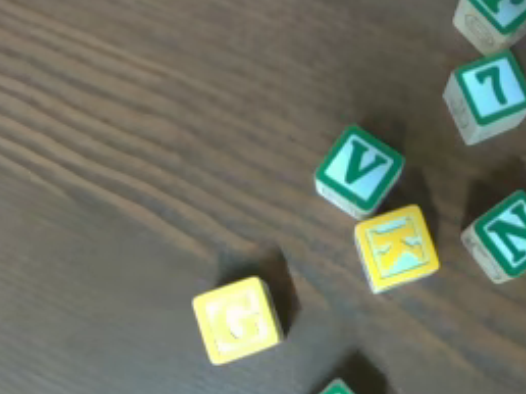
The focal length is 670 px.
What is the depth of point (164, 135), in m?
0.325
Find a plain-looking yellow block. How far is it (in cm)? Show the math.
Location: (239, 321)
Edges: (201, 332), (272, 308)
Apparent size = √((272 − 201)² + (332 − 308)²) = 75 px
Real size ≈ 3.2 cm
Distance = focal length × real size / apparent size = 670 × 3.2 / 75 = 28.6 cm
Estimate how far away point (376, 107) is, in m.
0.331
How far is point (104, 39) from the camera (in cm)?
33.4
